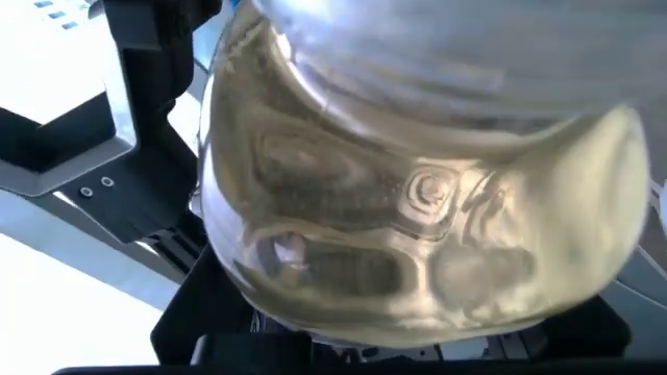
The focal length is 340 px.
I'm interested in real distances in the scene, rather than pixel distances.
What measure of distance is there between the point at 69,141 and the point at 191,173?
0.236 feet

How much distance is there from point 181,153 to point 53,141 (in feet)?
0.243

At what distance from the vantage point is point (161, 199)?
0.221 m

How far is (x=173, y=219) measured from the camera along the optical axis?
23.1cm

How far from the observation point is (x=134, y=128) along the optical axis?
18.7cm

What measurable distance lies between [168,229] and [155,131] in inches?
2.77

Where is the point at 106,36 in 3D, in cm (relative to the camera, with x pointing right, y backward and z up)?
(-10.5, -15.6, 6.9)

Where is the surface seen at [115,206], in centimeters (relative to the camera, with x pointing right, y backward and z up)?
(-14.0, -21.7, -1.3)

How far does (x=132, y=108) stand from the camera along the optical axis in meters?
0.180

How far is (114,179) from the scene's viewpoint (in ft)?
0.676

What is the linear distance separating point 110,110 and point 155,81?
3.4 cm

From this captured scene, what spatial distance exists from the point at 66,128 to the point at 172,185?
6.9 centimetres

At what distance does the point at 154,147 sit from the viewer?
20.8 cm

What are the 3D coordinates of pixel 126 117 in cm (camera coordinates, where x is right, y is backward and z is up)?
(-11.1, -18.2, 3.7)

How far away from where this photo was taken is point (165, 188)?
21.9cm

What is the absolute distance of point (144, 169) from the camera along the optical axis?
0.683ft

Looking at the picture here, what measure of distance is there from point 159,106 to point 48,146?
7.8 centimetres

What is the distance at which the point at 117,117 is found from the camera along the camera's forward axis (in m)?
0.183
